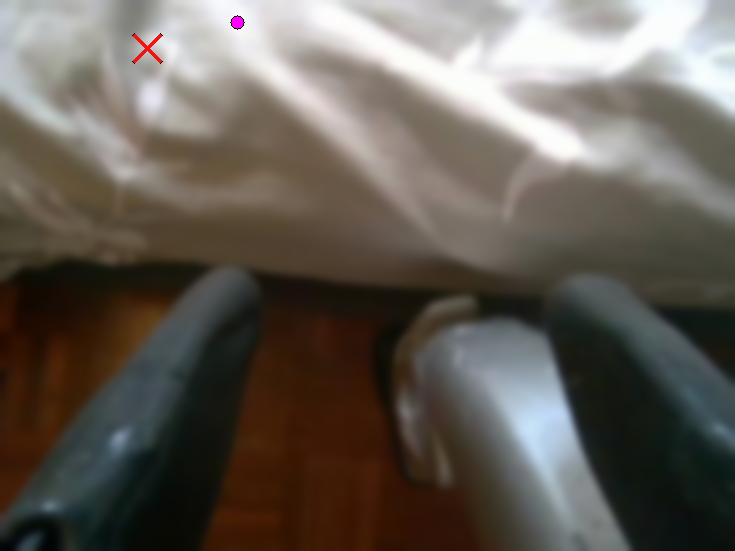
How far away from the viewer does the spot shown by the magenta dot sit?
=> 17.5 centimeters
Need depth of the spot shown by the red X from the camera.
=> 17.7 centimeters
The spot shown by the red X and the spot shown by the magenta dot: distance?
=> 3.6 centimeters
